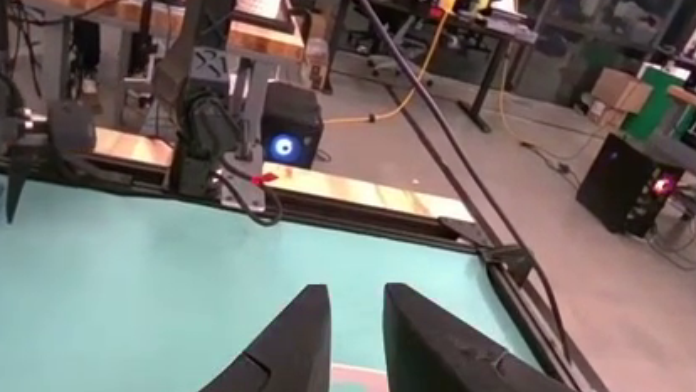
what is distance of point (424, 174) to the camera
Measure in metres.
Looks like 3.299 m.
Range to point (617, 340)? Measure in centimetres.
Around 229.0 cm.
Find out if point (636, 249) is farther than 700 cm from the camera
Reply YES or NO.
NO.
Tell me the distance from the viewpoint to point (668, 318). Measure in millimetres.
It's about 2581 mm away.
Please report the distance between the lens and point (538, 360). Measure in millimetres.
That's 539 mm.
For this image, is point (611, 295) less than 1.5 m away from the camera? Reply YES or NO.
NO.
